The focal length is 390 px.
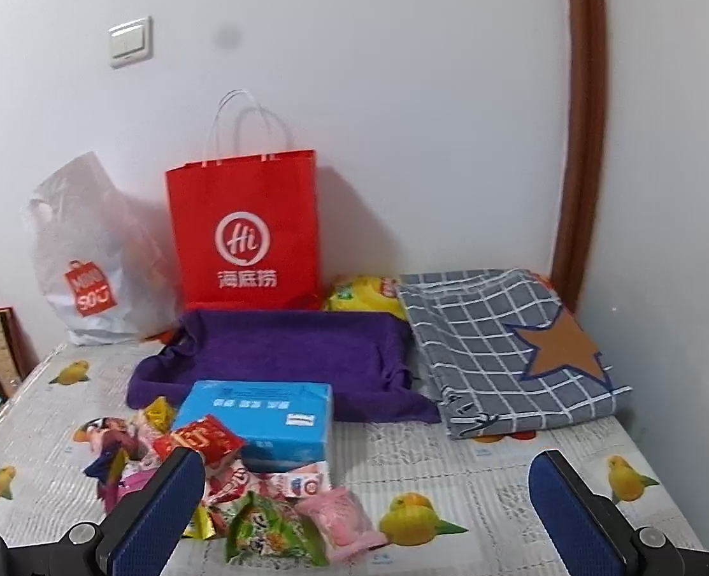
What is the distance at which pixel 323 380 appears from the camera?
49.2 cm

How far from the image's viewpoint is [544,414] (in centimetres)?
39.1

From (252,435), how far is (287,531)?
0.331 ft

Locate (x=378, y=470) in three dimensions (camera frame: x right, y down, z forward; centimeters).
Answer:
(2.3, 17.9, 35.8)

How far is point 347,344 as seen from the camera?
0.568 m

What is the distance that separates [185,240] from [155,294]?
10.7cm

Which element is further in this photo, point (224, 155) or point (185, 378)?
point (224, 155)

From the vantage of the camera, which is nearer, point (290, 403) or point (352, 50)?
point (290, 403)

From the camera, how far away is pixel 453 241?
707 millimetres

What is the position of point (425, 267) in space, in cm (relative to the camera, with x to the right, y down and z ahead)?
(13.1, -4.0, 72.5)

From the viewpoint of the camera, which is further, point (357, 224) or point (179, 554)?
point (357, 224)

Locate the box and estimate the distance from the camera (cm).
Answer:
(261, 417), 34.8 cm

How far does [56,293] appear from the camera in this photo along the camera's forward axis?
54.8 centimetres

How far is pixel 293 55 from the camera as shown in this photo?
1.850ft

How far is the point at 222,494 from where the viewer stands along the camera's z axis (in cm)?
28.2

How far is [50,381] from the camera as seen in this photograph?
1.561 feet

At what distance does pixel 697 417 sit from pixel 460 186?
21.01 inches

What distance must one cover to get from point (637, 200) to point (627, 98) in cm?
17.8
